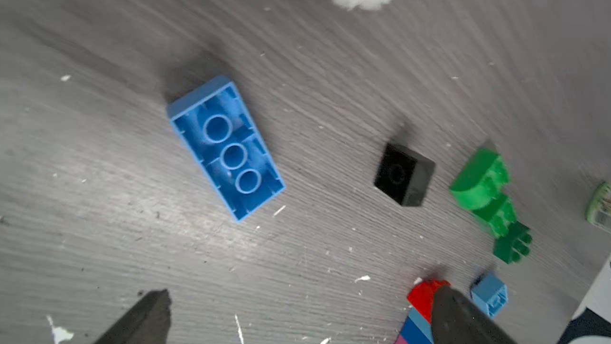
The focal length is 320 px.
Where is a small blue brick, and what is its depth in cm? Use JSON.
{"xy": [489, 291], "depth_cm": 34.8}
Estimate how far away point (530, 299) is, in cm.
46.1
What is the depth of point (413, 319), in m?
0.310
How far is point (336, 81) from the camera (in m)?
0.197
